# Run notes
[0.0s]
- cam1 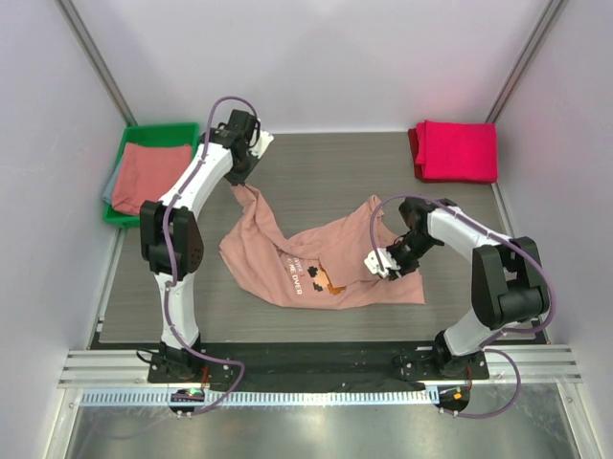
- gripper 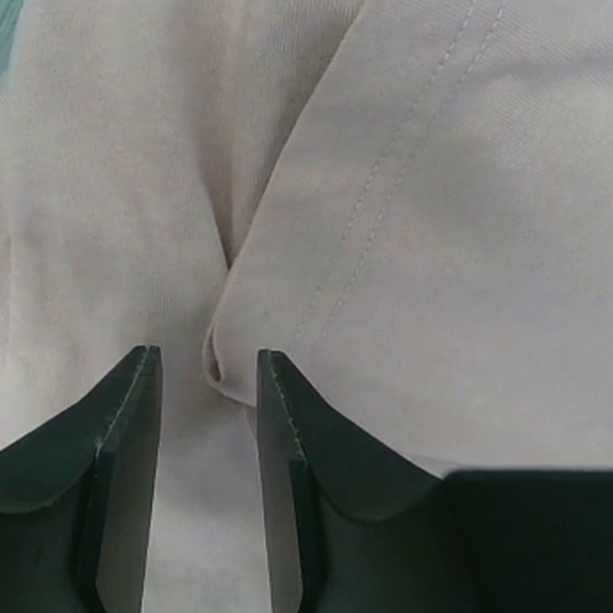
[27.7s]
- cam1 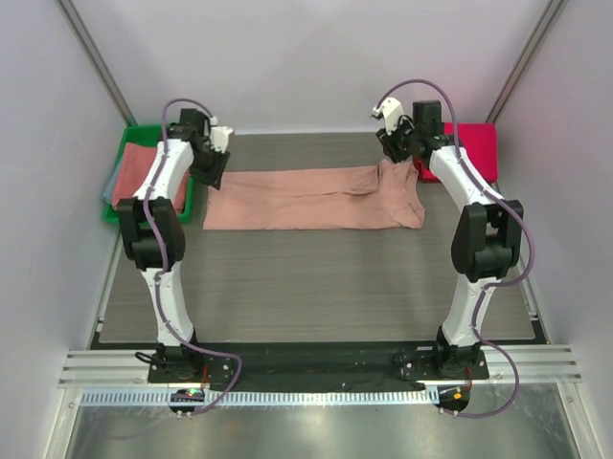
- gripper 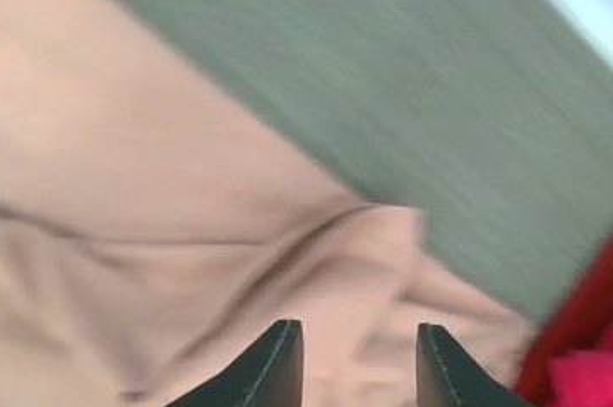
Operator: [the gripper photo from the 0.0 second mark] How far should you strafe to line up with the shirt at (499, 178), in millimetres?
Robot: 67 millimetres to the right.
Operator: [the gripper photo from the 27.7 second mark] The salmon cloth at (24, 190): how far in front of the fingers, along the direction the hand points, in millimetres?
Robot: About 115 millimetres.
